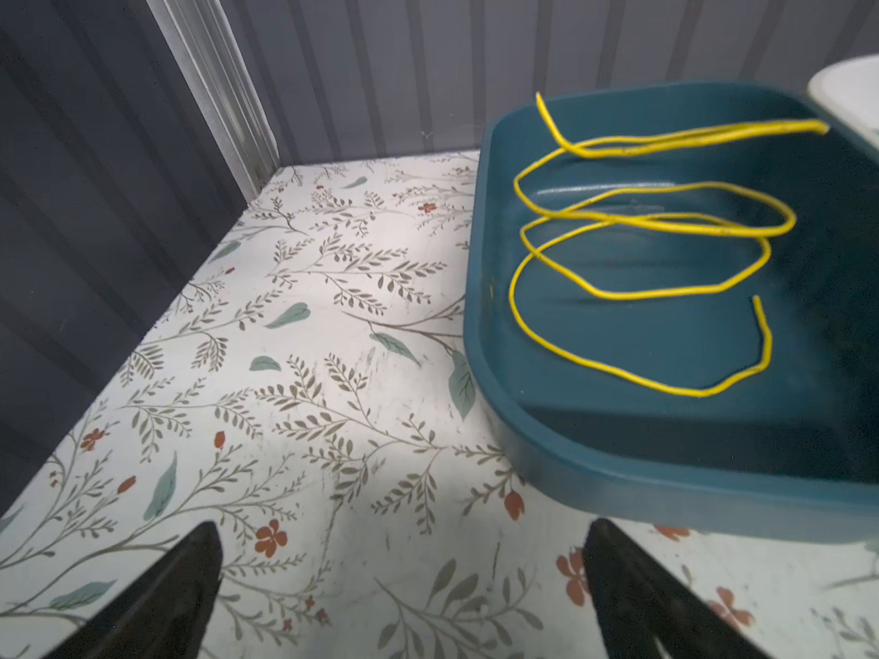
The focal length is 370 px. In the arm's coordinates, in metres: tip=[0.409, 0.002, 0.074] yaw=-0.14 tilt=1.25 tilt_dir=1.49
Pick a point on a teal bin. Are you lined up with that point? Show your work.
Teal bin: at (795, 456)
Where the gripper would land if lowered straight down: (431, 601)
Gap right in the image: about 0.147 m
Gap up in the image: about 0.036 m
Image right, in the arm's axes = (cos(yaw), sin(yaw)) = (cos(-0.14), sin(-0.14)) = (0.990, -0.140)
Image up, in the arm's axes = (-sin(yaw), cos(yaw)) = (0.140, 0.990)
Move = gap right * image right + gap up * image up = 0.147 * (0.990, -0.140) + 0.036 * (0.140, 0.990) = (0.151, 0.015) m
Target = tip + move = (0.409, 0.002) + (0.151, 0.015) = (0.560, 0.017) m
Length of the move = sqrt(0.151^2 + 0.015^2) = 0.152 m
Lined up (within 0.02 m)? 0.152 >= 0.02, so no
